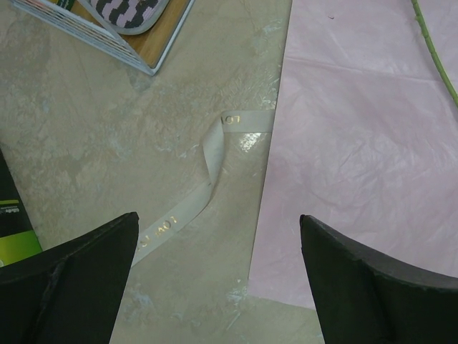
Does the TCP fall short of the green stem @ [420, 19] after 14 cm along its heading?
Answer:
Yes.
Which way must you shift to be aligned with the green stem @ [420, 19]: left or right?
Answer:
Right.
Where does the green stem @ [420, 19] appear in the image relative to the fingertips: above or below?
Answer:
Above.
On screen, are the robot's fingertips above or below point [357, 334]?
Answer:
Above.
